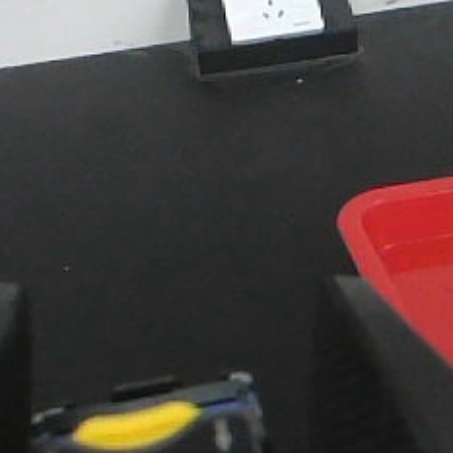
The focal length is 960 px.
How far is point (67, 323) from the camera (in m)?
0.579
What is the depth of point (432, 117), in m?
0.752
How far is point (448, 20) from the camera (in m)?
0.919
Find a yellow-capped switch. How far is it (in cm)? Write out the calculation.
Location: (146, 428)
Edges: (75, 441), (195, 417)
Size in the image = sqrt((195 - 75)^2 + (441 - 417)^2) = 122 px
Real size: about 1.3 cm
Distance from the camera = focal length * real size / size in the image = 960 * 1.3 / 122 = 10.2 cm
